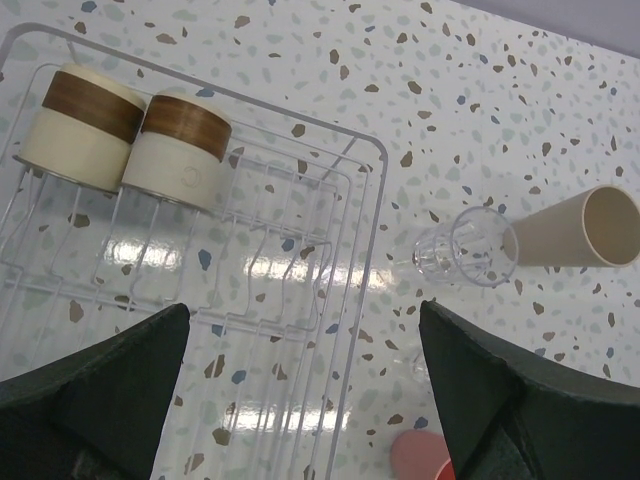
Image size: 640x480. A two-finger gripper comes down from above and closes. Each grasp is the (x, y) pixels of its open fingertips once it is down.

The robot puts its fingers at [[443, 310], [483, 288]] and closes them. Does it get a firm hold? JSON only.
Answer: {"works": false, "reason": "finger_hits_object"}

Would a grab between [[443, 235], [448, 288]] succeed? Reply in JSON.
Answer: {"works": false, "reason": "finger_hits_object"}

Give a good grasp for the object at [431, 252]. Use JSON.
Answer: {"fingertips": [[432, 222], [474, 295]]}

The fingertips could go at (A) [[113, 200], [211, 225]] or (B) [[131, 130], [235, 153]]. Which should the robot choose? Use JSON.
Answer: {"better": "B", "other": "slips"}

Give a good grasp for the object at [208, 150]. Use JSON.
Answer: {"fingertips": [[121, 140], [232, 170]]}

